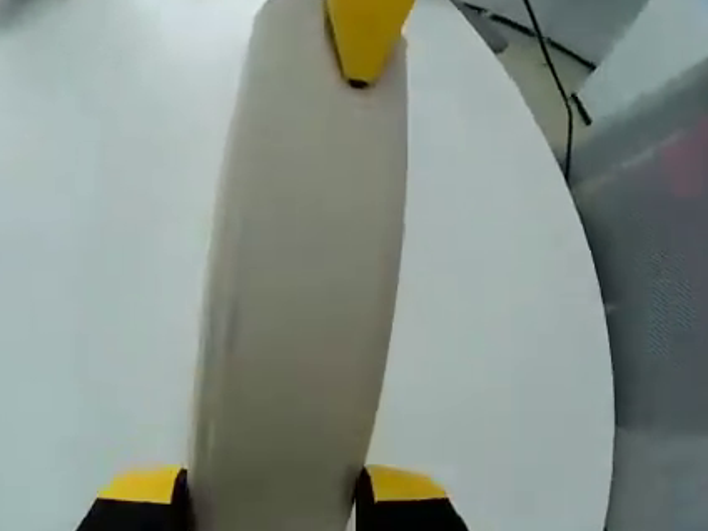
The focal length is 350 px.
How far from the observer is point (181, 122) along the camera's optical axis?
8.79 inches

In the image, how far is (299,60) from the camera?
9.8cm

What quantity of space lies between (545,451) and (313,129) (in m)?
0.253

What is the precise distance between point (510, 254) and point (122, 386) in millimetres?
271

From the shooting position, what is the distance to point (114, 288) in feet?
0.568

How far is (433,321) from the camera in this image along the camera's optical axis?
214mm

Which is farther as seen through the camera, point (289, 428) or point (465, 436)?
point (465, 436)

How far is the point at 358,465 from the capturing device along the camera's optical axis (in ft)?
0.325

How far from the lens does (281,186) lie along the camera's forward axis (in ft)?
0.319

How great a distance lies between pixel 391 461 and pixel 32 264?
0.262 metres

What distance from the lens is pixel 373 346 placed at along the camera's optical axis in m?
0.105

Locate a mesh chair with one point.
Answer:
(698, 289)

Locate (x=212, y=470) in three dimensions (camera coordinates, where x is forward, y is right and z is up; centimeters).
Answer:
(8.4, -3.9, -5.9)

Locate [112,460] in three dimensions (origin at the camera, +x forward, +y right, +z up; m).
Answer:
(0.140, -0.130, -0.106)

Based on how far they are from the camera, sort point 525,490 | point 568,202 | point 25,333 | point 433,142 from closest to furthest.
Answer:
point 25,333, point 525,490, point 433,142, point 568,202

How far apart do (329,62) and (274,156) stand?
3.7 centimetres

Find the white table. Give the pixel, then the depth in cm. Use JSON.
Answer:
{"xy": [47, 321], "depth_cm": 15.4}

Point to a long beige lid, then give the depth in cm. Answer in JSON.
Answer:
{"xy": [303, 289], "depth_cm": 9.8}

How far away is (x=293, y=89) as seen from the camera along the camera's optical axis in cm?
9.8

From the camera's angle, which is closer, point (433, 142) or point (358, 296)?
point (358, 296)
